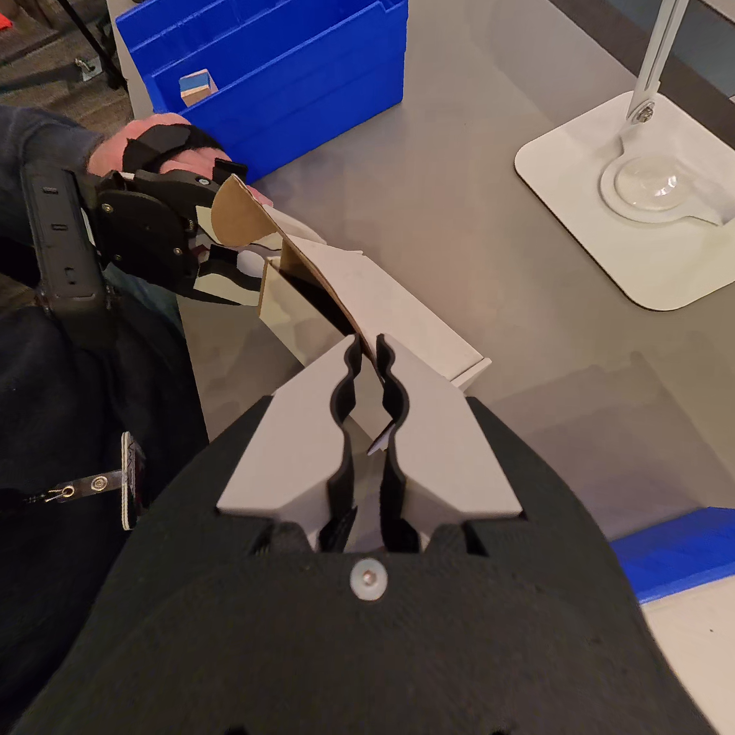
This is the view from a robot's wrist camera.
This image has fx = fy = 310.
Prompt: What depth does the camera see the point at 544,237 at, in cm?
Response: That's 30.8 cm.

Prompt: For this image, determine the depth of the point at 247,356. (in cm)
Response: 32.6 cm.

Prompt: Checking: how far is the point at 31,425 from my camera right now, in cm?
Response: That's 22.8 cm.

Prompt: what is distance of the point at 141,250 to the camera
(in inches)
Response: I'd estimate 8.6 in.

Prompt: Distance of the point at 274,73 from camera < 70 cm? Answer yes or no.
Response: Yes.

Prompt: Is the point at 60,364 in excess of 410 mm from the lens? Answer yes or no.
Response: No.

